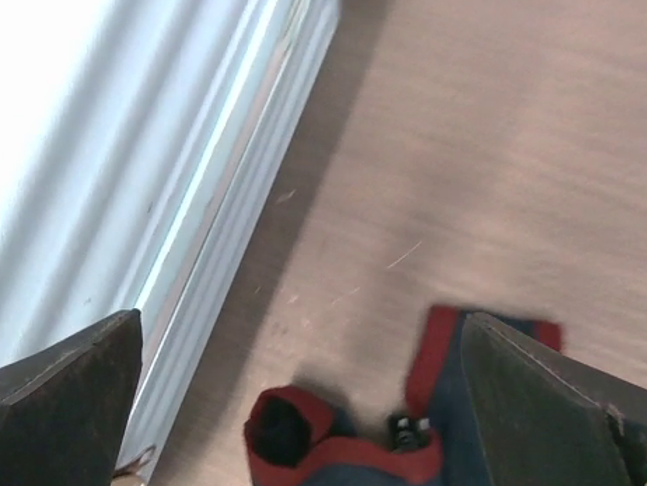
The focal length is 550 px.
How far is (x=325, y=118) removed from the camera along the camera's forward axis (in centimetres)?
39.5

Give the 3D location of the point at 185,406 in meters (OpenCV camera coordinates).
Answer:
(-0.096, 0.114, 0.376)

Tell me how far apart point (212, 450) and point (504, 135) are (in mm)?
292

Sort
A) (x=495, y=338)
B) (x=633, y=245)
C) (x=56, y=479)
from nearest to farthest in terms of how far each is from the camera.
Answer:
(x=56, y=479), (x=495, y=338), (x=633, y=245)

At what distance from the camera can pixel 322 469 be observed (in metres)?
0.329

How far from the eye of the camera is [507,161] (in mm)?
373

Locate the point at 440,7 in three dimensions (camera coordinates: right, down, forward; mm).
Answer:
(83, -167, 396)

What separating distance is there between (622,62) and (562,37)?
43mm

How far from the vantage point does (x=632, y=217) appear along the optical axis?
1.172ft

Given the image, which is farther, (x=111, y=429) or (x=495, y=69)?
(x=495, y=69)

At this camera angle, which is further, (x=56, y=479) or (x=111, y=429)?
(x=111, y=429)

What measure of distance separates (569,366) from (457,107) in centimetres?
30.7

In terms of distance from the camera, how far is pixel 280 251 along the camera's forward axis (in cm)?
38.4

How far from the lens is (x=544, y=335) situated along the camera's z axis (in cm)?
33.2

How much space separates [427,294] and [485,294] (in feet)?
0.121

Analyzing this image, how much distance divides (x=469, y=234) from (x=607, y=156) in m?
0.103

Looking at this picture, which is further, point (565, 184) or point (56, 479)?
point (565, 184)

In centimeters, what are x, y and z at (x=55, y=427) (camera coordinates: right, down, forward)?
(-4.9, 3.4, 9.7)

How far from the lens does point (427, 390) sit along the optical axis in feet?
1.130

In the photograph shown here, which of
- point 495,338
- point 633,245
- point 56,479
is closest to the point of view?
point 56,479

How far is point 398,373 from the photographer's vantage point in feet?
1.184

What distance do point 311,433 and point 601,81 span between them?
298 millimetres

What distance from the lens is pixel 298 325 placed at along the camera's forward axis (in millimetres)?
374
